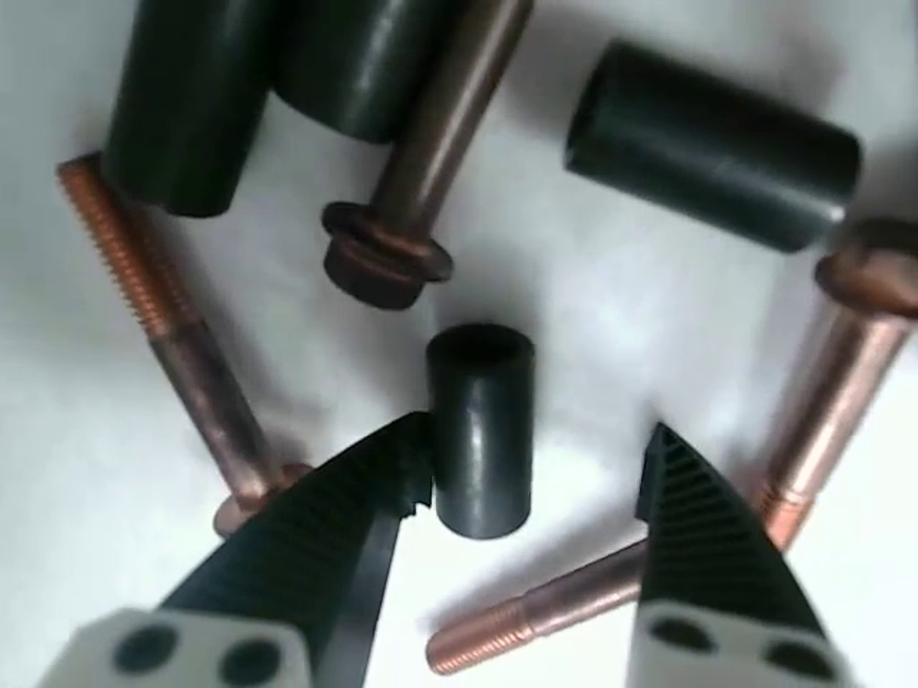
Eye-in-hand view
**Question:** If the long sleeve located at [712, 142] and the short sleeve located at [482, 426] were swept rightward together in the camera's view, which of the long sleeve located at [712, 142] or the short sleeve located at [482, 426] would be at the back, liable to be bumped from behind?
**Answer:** the short sleeve

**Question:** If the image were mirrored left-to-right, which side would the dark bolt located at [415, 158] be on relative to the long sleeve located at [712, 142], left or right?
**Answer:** right

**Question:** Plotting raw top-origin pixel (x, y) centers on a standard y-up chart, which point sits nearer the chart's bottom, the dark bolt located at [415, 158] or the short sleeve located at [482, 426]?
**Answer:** the dark bolt

